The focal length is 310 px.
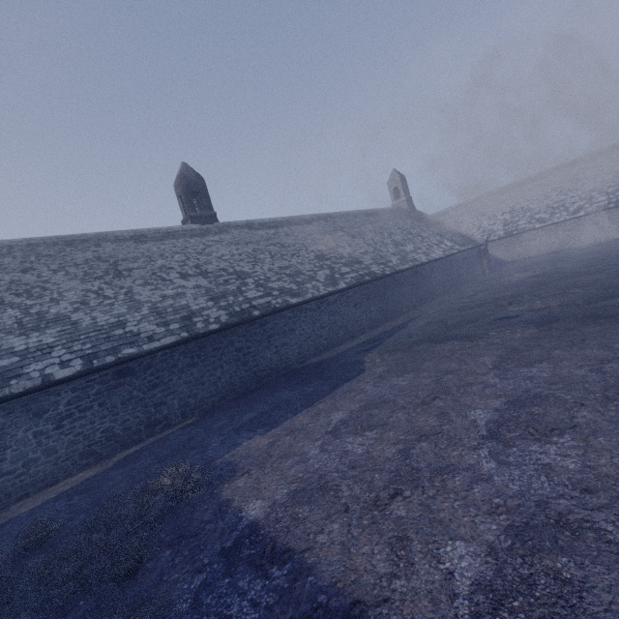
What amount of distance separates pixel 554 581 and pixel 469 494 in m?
1.35

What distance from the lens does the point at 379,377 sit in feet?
33.0

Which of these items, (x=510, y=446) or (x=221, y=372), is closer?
(x=510, y=446)

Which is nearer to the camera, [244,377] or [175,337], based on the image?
[175,337]

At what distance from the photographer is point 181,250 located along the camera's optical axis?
16.6 m

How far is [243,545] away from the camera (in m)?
4.65

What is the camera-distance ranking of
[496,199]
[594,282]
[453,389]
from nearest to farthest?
[453,389] → [594,282] → [496,199]

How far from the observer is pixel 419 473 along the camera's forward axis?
510 centimetres

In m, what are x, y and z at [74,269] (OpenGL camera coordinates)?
(-10.05, 1.72, -13.26)

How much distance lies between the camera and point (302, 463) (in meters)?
6.36

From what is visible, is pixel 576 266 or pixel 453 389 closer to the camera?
pixel 453 389

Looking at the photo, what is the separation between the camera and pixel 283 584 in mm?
3826

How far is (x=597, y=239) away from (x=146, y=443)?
4048 centimetres

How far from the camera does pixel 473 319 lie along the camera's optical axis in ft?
45.9

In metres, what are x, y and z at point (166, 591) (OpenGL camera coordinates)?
(-1.76, -3.48, -3.82)

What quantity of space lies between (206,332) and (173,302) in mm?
2266

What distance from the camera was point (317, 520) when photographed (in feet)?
15.4

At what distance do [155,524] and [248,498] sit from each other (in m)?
1.61

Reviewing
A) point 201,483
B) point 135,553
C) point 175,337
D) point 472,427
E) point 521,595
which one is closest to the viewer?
point 521,595

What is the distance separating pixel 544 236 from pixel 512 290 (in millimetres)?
21154

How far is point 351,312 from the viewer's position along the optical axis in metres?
17.4

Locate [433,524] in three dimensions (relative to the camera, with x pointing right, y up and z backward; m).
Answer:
(1.63, -2.82, -4.06)

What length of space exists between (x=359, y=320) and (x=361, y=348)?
340 centimetres
